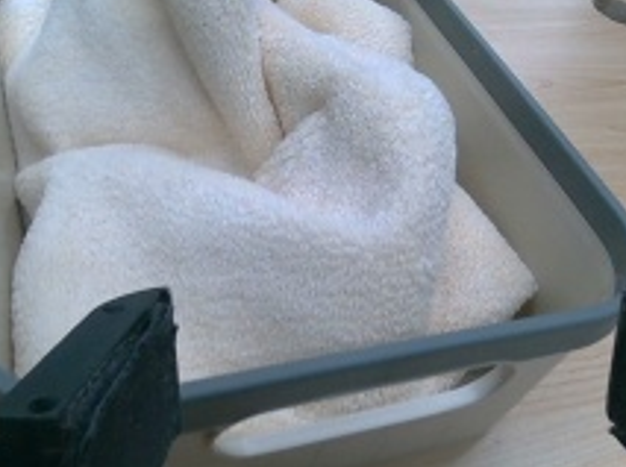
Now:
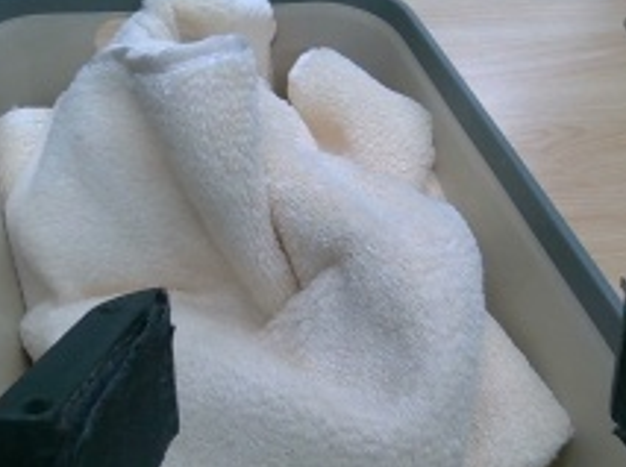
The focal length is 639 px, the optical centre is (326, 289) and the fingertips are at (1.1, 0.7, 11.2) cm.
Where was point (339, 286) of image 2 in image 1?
[322, 125]
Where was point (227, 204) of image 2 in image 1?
[222, 45]
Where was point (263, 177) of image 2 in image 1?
[256, 28]
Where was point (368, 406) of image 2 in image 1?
[348, 221]
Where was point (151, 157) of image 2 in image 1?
[151, 18]
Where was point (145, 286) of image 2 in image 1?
[140, 143]
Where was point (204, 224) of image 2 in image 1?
[199, 75]
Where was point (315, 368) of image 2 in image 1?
[299, 200]
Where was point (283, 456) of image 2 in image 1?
[267, 259]
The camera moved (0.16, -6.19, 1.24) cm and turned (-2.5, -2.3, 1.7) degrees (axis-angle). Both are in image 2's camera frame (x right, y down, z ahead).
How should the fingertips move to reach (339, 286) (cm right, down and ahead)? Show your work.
Match in image 1: (322, 125)
Lens distortion: small
With the camera's turn undone = (322, 125) rotated by (2.5, 2.3, -1.7) degrees = (342, 95)
Shift in y = 95 − 286 = -191 px
Pixels from centre = 95 − 289 = -194 px
Depth = (focal length × move down − pixels from centre × move ahead) / shift = (639 × (-6.19) − (-194) × 1.24) / (-191) = (-3955.41 − (-240.56)) / (-191) = -3714.85 / (-191) = 19.4 cm
Right of the camera = (x − centre x) × depth / focal length = (339 − 326) × 19.4 / 639 = 0.4 cm
Down from the camera = (y − centre y) × depth / focal length = (286 − 289) × 19.4 / 639 = -0.1 cm
From the fingertips = (right, down, depth) − fingertips = (0.4, -0.1, 19.4) − (1.1, 0.7, 11.2) = (-0.7, -0.8, 8.2) cm
Between the fingers? no
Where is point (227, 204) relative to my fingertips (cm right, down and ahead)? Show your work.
Match in image 1: (222, 45)
Lens distortion: small
With the camera's turn undone = (222, 45) rotated by (2.5, 2.3, -1.7) degrees = (239, 17)
Shift in y = 17 − 204 = -187 px
Pixels from centre = 17 − 289 = -272 px
Depth = (focal length × move down − pixels from centre × move ahead) / shift = (639 × (-6.19) − (-272) × 1.24) / (-187) = (-3955.41 − (-337.28)) / (-187) = -3618.13 / (-187) = 19.3 cm
Right of the camera = (x − centre x) × depth / focal length = (227 − 326) × 19.3 / 639 = -3.0 cm
Down from the camera = (y − centre y) × depth / focal length = (204 − 289) × 19.3 / 639 = -2.6 cm
From the fingertips = (right, down, depth) − fingertips = (-3.0, -2.6, 19.3) − (1.1, 0.7, 11.2) = (-4.1, -3.3, 8.1) cm
Between the fingers? no
